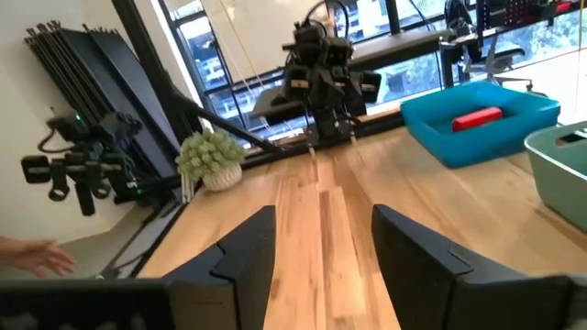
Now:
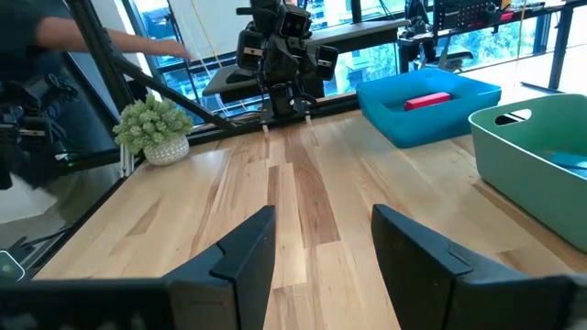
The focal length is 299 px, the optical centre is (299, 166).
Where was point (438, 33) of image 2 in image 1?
[483, 33]
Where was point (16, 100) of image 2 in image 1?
[97, 138]
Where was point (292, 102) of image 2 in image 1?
[336, 124]
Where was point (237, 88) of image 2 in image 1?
[281, 110]
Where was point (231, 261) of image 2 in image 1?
on the gripper
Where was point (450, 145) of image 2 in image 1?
[505, 164]
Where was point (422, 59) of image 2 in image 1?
[466, 60]
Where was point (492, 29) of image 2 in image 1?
[546, 23]
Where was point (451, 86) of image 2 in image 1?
[503, 101]
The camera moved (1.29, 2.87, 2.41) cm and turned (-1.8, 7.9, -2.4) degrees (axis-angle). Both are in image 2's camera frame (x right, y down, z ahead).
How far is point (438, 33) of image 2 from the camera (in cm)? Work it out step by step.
Match in image 1: (483, 33)
Lens distortion: small
With the camera's turn undone = (483, 33) rotated by (1.8, -7.9, 2.4) degrees = (437, 38)
Disparity in y = 38 - 33 = 5 px, too small to triangulate
Estimated depth ≈ 214.3 cm
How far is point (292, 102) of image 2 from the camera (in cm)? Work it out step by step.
Match in image 1: (336, 124)
Lens distortion: small
With the camera's turn undone = (336, 124) rotated by (1.8, -7.9, 2.4) degrees = (297, 115)
Disparity in y = 115 - 102 = 13 px
Pixels from centre = 115 - 166 = -51 px
Depth = (focal length × move down - pixels from centre × move ahead) / disparity = (299 × 2.87 - (-51) × 2.41) / 13 = (858.13 - (-122.91)) / 13 = 981.04 / 13 = 75.5 cm
